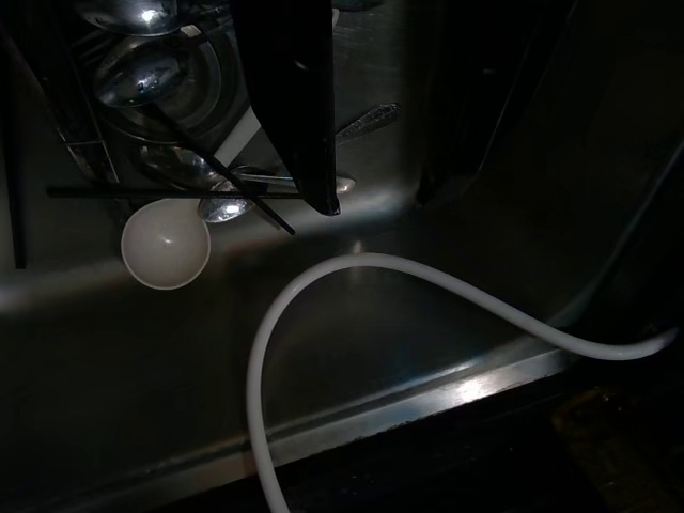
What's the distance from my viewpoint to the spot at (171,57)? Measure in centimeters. Approximately 27.5 centimeters.
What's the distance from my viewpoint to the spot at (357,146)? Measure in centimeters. Approximately 38.8 centimeters.
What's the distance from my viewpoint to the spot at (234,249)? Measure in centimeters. Approximately 39.4 centimeters.
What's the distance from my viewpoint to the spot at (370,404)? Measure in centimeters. Approximately 30.9 centimeters.
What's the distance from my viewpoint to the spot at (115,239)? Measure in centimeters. Approximately 36.9 centimeters.
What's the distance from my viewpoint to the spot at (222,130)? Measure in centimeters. Approximately 33.1 centimeters.
